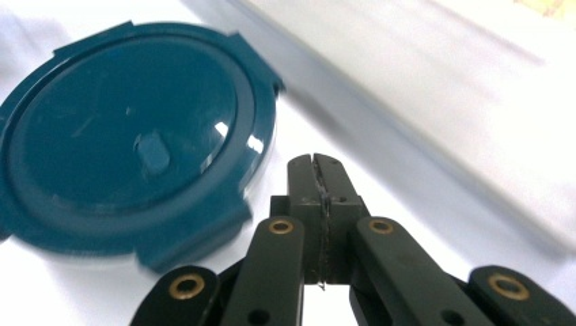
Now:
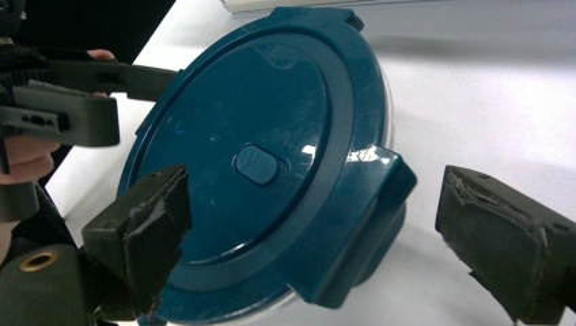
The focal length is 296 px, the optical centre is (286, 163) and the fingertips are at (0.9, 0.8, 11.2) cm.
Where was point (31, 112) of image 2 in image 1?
out of view
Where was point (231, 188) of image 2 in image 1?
[125, 159]
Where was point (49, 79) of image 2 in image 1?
out of view
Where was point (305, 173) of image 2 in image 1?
[184, 182]
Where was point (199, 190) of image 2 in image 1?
[96, 143]
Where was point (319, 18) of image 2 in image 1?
[257, 67]
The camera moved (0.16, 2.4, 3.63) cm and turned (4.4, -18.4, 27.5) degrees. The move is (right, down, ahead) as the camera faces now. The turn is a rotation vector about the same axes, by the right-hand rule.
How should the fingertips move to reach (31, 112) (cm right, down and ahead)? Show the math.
In image 1: out of view, so can't triangulate
Depth by eye ≈ 11.9 cm
Right of the camera ≈ -10.4 cm
Down from the camera ≈ -2.1 cm
Offset = (right, down, depth) − fingertips = (-10.4, -2.1, 11.9) − (0.9, 0.8, 11.2) = (-11.3, -2.9, 0.7) cm
Between the fingers? no
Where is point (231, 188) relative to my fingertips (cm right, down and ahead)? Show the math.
In image 1: (125, 159)
Lens distortion: small
Without the rotation = (125, 159) rotated by (-4.4, 18.4, -27.5) degrees = (248, 227)
Parallax in y = 227 − 188 = 39 px
Pixels from centre = 227 − 163 = 64 px
Depth = (focal length × move down − pixels from centre × move ahead) / parallax = (296 × 2.4 − 64 × 3.63) / 39 = (710.4 − 232.32) / 39 = 478.08 / 39 = 12.3 cm
Right of the camera = (x − centre x) × depth / focal length = (231 − 286) × 12.3 / 296 = -2.3 cm
Down from the camera = (y − centre y) × depth / focal length = (188 − 163) × 12.3 / 296 = 1.0 cm
Offset = (right, down, depth) − fingertips = (-2.3, 1.0, 12.3) − (0.9, 0.8, 11.2) = (-3.2, 0.2, 1.1) cm
Between the fingers? maybe
